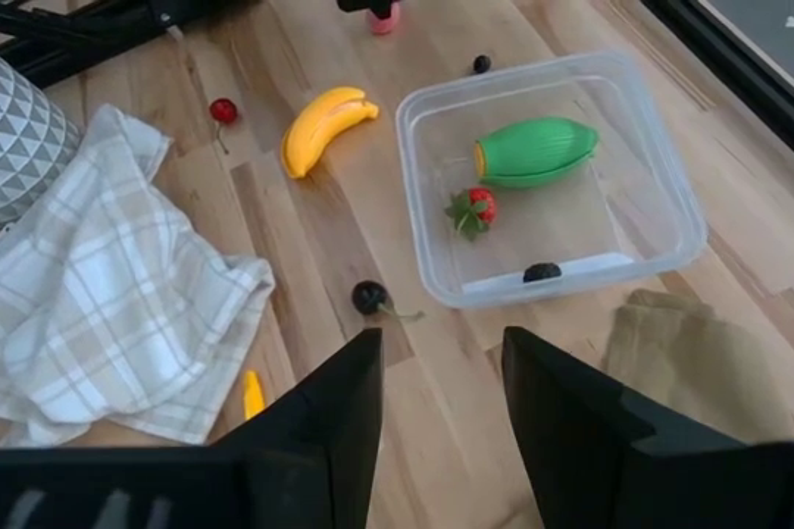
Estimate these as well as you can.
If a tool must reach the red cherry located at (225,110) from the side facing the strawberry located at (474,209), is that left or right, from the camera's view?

Right

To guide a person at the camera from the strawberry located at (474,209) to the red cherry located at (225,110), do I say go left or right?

Left

